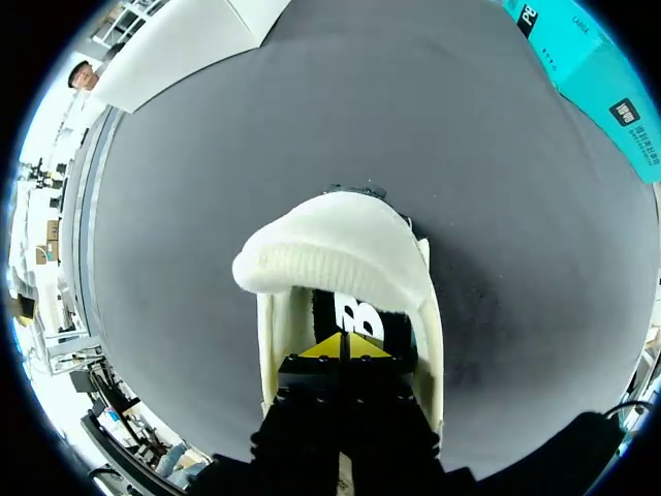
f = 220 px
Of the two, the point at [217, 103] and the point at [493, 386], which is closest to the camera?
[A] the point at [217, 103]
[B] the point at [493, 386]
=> B
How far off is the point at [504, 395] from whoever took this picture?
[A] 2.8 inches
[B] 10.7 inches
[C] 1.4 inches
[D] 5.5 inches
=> D
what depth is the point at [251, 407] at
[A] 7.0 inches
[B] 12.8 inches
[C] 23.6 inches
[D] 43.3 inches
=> A
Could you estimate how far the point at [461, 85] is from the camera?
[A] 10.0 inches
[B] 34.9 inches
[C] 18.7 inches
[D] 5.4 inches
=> D
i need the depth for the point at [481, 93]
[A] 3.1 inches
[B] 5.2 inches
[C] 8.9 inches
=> B
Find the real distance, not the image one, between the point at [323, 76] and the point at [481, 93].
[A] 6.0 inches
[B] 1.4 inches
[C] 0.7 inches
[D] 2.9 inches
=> A
